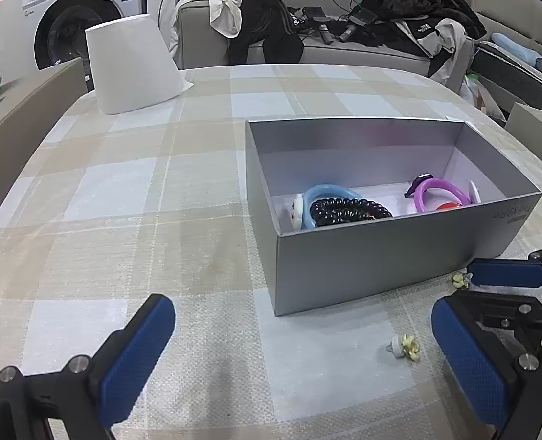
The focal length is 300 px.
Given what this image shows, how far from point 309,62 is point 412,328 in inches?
43.89

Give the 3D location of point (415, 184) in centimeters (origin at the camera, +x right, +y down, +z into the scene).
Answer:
(11.1, -2.8, 21.2)

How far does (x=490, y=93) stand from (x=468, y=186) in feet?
6.563

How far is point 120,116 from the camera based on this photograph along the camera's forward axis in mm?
329

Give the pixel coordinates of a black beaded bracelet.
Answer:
[348,212]

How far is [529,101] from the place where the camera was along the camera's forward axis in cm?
120.5

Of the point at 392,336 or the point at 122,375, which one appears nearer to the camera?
the point at 122,375

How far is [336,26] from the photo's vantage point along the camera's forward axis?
3.538 ft

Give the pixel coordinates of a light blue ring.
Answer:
[326,192]

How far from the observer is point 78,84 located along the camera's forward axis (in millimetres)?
451

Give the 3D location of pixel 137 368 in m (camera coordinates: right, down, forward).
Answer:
(-0.043, 0.046, 0.079)

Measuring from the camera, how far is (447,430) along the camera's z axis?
10.1 centimetres

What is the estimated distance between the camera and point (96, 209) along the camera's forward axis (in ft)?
0.686

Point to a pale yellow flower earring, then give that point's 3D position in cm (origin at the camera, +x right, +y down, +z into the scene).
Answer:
(406, 347), at (6.7, 6.5, 13.1)

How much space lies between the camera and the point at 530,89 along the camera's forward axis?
1165 millimetres

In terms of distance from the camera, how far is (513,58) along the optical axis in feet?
4.100

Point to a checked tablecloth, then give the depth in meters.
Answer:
(130, 195), 0.221 meters

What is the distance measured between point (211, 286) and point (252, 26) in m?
1.152

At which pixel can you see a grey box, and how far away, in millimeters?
(379,264), 140 millimeters

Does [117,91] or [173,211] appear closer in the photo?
[173,211]

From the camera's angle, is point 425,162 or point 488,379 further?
point 425,162

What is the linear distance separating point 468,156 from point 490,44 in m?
2.120

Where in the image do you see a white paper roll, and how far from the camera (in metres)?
(130, 68), 0.306 metres
